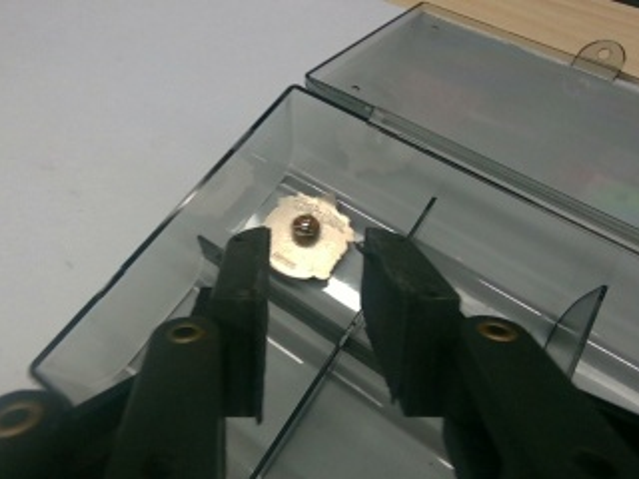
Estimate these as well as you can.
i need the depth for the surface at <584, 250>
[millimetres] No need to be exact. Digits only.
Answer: 143
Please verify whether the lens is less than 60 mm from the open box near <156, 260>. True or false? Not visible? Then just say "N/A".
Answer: false
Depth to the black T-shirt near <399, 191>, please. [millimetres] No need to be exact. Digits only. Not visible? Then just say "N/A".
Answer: N/A
